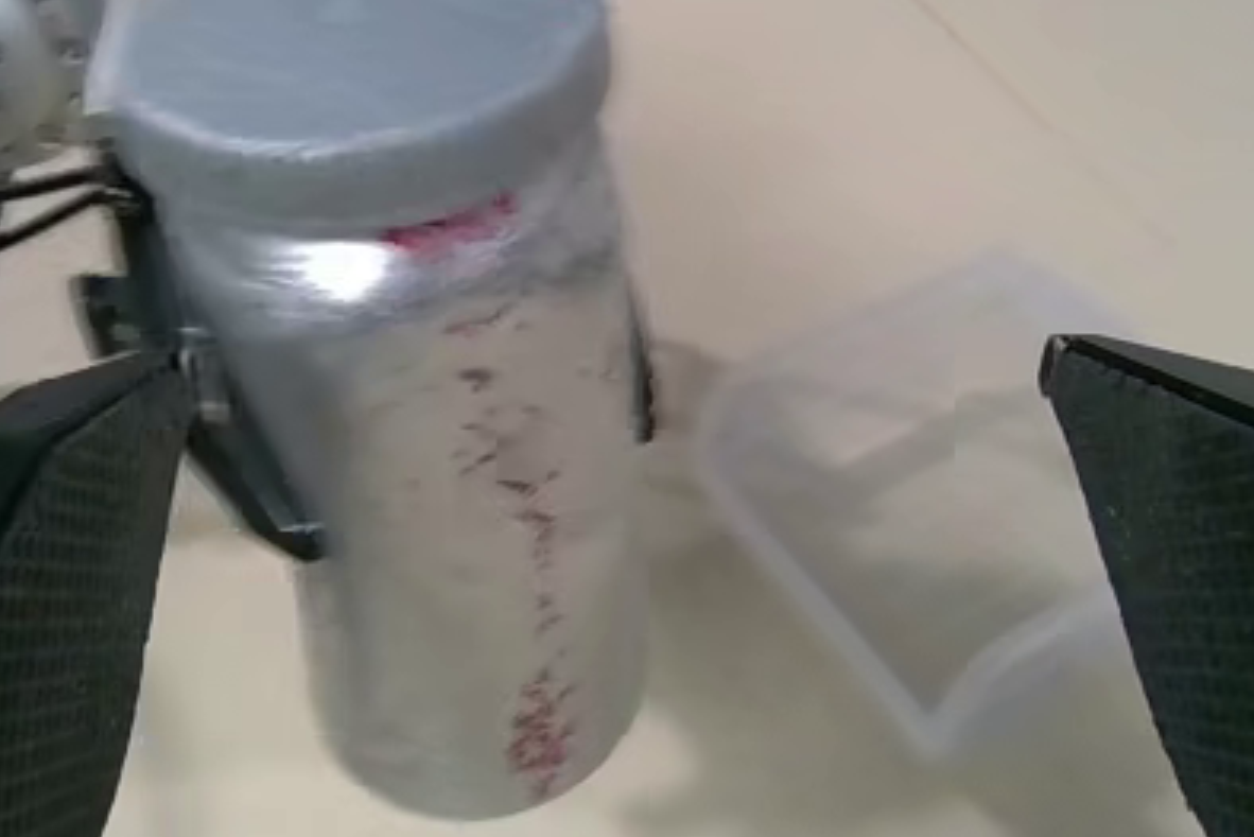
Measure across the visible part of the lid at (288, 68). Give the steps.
Physical size ≈ 4.7 cm
Edges: (116, 68), (606, 68)
Size in pixels = 606 − 116 = 490 px
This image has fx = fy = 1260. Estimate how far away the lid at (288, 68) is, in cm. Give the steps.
Distance = focal length × physical size / size in pixels = 1260 × 4.7 / 490 = 12.1 cm
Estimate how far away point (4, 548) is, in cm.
6.8
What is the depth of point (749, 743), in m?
0.288
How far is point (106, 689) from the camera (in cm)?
8.1
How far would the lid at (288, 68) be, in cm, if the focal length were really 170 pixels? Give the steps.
Distance = focal length × physical size / size in pixels = 170 × 4.7 / 490 = 1.6 cm
